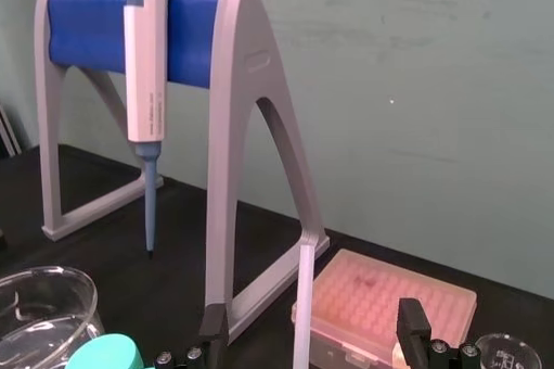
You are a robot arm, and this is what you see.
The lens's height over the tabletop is 29.2 centimeters.
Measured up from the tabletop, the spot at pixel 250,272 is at 0.0 centimeters.
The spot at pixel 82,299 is 10.0 centimeters above the tabletop.
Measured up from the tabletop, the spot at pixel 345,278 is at 5.3 centimeters.
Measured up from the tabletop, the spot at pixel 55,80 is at 18.2 centimeters.
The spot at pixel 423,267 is 0.0 centimeters above the tabletop.
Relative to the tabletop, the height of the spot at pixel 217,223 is 11.0 centimeters.
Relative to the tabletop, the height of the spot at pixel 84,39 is 22.7 centimeters.
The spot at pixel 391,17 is 19.1 centimeters above the tabletop.
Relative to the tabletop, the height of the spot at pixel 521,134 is 3.9 centimeters.
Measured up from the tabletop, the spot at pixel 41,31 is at 23.3 centimeters.
